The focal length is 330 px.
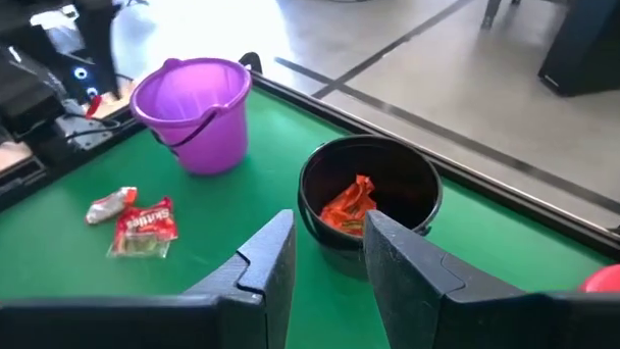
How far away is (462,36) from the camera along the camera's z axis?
254.5 cm

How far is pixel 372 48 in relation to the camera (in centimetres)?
250.5

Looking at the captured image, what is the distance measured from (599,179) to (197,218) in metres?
1.84

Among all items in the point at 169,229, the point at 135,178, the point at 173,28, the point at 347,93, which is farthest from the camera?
the point at 173,28

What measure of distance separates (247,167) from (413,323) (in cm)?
48.1

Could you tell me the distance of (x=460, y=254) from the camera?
0.41m

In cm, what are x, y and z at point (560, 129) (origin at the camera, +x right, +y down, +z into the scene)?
(134.5, -24.4, 178.1)

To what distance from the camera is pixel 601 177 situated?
1549 millimetres

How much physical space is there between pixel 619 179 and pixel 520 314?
2.05 meters

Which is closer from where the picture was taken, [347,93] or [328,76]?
[347,93]

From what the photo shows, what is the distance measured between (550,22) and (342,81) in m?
1.78

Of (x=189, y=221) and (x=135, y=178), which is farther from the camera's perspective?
(x=135, y=178)

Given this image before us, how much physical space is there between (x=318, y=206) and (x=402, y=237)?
326mm

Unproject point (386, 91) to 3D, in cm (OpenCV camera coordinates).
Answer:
(48.7, -52.7, 210.6)

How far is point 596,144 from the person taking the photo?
169.3cm

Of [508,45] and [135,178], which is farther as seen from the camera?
[508,45]

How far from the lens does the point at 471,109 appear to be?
1.93 metres

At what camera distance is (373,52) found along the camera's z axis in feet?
8.05

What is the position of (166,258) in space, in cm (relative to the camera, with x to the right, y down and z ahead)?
(-18.6, 10.9, 42.7)

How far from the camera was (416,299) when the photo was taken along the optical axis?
70mm

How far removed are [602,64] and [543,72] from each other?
0.28 metres

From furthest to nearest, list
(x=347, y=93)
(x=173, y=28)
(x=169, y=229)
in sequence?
(x=173, y=28) → (x=347, y=93) → (x=169, y=229)

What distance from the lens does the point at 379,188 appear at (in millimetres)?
433
